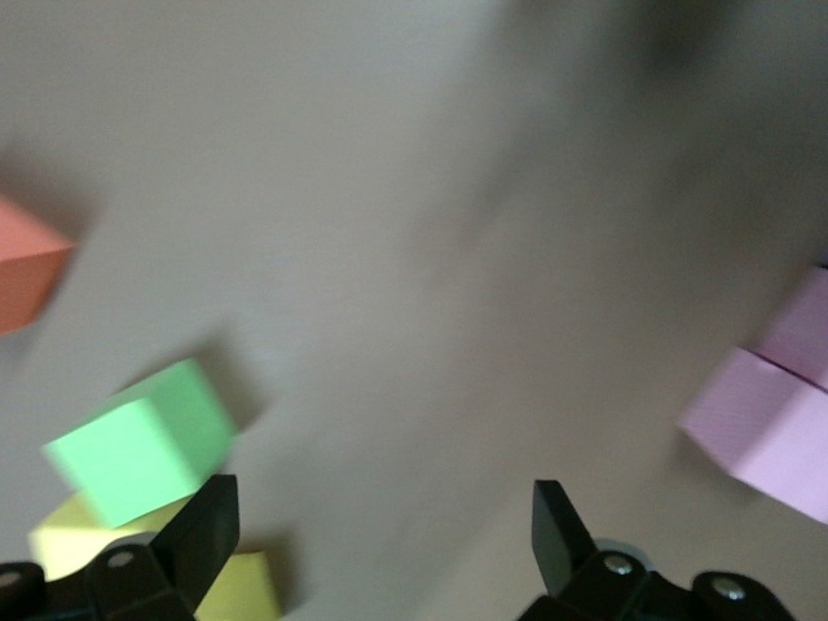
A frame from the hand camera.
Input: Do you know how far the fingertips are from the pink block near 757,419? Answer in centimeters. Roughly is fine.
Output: About 21 centimeters.
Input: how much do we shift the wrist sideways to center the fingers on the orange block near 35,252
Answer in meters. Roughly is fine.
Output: 0.20 meters left.
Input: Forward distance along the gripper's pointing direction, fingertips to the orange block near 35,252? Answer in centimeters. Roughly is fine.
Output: About 12 centimeters.
